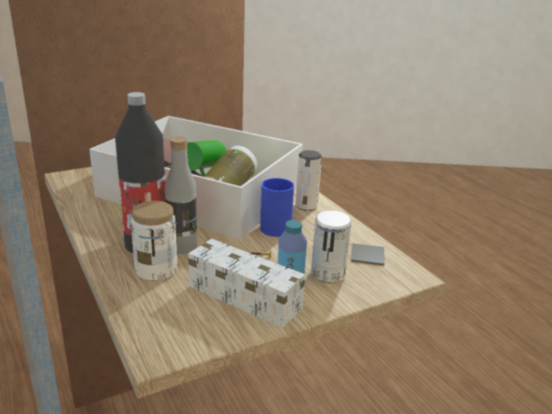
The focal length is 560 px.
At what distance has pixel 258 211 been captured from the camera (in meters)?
1.223

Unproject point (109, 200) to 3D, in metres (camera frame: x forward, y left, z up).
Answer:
(1.311, 0.391, 0.016)

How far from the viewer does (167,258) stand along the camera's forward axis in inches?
39.82

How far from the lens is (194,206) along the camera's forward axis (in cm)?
108.8

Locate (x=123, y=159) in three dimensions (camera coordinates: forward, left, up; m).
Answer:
(1.021, 0.279, 0.086)

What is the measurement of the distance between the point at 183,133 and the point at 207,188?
0.399 metres

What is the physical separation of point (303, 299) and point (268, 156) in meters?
0.517

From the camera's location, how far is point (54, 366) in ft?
6.785

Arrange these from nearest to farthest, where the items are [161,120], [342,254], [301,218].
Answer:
[342,254], [301,218], [161,120]

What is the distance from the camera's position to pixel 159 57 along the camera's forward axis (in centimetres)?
154.0

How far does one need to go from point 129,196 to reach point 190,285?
0.206 meters

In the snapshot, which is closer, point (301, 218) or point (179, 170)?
point (179, 170)

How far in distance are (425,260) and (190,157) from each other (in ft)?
6.161

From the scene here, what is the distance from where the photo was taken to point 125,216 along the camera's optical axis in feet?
3.544

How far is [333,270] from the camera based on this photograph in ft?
3.376

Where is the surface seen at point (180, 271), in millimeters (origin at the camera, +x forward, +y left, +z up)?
(1060, 181, -122)

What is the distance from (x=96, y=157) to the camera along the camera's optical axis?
4.187 ft

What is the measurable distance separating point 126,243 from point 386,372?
135.5cm

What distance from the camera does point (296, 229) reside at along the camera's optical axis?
1.000 meters

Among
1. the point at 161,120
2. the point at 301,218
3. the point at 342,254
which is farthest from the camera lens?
the point at 161,120

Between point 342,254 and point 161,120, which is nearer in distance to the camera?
point 342,254

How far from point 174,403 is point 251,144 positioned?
1023 mm
